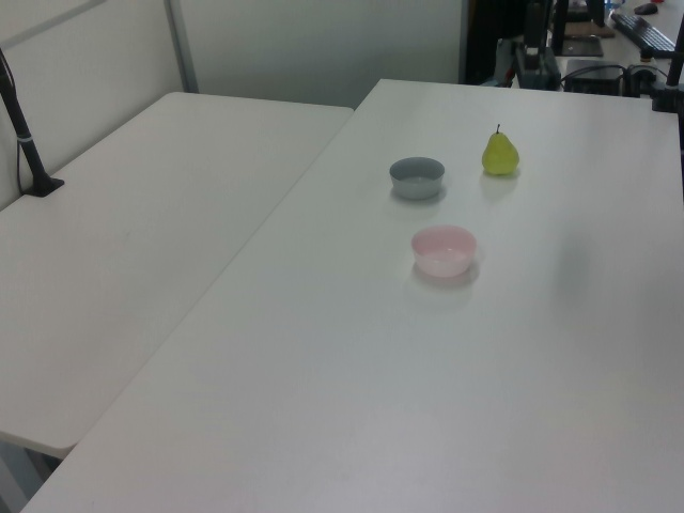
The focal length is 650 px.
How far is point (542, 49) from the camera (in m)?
1.110
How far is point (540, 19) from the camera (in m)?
0.979
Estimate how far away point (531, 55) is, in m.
1.024
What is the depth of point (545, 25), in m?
1.010
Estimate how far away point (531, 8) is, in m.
0.977
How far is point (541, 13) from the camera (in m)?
0.975
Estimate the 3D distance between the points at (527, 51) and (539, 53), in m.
0.018
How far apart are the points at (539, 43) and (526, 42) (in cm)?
1.9
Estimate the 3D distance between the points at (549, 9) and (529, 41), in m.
0.066
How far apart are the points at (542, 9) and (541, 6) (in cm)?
0.4
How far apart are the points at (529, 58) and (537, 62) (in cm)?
1.6
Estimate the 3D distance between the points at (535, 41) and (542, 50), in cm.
12.7
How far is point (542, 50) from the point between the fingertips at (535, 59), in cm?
4.3
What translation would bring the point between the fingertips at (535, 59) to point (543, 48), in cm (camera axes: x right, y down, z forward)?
2.1, -2.7, 2.8
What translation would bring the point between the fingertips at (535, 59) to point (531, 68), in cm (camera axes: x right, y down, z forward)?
-1.8, 2.7, -3.8
